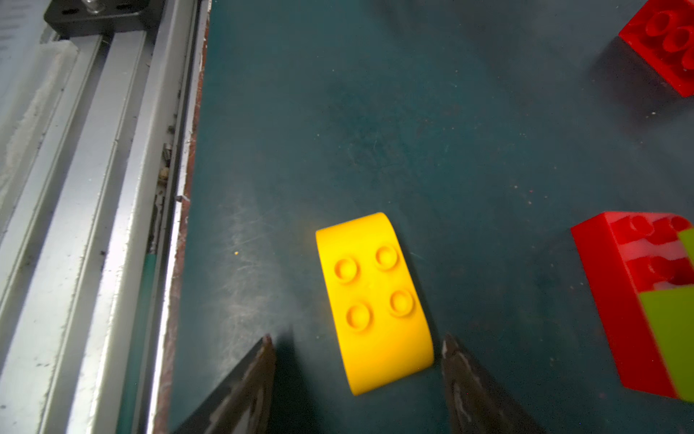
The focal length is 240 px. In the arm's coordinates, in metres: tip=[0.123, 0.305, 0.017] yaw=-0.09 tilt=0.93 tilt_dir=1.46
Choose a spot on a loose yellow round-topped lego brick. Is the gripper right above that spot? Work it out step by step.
Loose yellow round-topped lego brick: pixel (371, 301)
Going straight down, the gripper lands at: (352, 352)
Error right in the picture ≈ 0.008 m
Error up in the picture ≈ 0.016 m
Picture right, in the arm's axes = (cos(yaw), sin(yaw)) = (cos(-0.09), sin(-0.09)) = (0.996, -0.090)
Picture up, in the arm's axes = (-sin(yaw), cos(yaw)) = (0.090, 0.996)
Move = error right · picture right + error up · picture up = 0.008 · (0.996, -0.090) + 0.016 · (0.090, 0.996) = (0.009, 0.015) m
Target = tip + move = (0.123, 0.305) + (0.009, 0.015) = (0.132, 0.320) m
Distance to move = √(0.009² + 0.015²) = 0.017 m
Lined up (within 0.02 m)? 0.017 < 0.02, so yes
